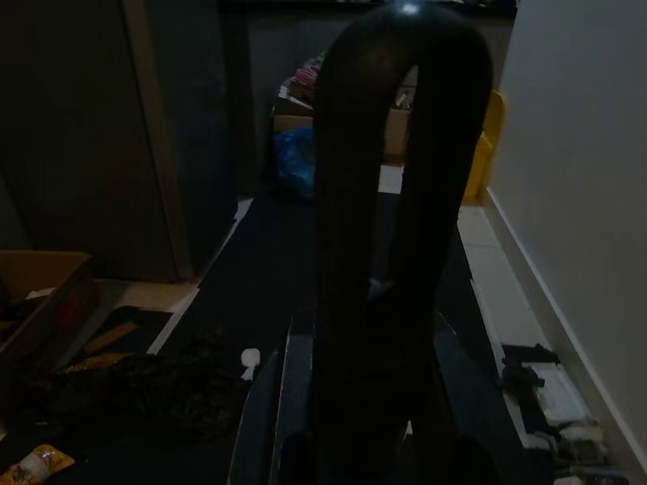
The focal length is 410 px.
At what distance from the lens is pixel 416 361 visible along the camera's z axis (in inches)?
2.93

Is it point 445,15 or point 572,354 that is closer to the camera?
point 445,15

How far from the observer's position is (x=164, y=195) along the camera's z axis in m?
1.206

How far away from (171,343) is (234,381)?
0.877 ft

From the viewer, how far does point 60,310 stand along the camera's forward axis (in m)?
1.085

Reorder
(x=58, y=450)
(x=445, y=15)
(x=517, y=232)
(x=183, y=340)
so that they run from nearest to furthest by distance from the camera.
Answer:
(x=445, y=15)
(x=58, y=450)
(x=183, y=340)
(x=517, y=232)

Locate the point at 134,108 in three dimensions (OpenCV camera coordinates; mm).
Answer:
(-496, -338, 1071)

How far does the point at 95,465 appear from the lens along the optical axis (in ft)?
2.809

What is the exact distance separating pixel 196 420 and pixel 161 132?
0.735 metres

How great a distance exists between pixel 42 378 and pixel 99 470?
29.1cm

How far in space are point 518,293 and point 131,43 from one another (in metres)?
1.355

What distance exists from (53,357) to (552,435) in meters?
1.236

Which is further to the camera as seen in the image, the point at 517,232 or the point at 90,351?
the point at 517,232

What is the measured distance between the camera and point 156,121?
1089mm

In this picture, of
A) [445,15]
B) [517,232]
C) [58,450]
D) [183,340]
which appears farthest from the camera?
[517,232]

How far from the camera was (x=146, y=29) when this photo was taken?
0.976 meters

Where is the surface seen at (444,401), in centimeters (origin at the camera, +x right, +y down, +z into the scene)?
(2.1, 2.9, 7.1)

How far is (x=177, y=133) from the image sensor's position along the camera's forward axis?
3.828 ft

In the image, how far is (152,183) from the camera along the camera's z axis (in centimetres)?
118.8

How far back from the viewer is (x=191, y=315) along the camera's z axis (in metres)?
1.255

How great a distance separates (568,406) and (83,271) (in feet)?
4.352

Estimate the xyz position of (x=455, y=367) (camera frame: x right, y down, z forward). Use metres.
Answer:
(0.025, 0.024, 0.077)

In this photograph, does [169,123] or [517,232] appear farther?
[517,232]
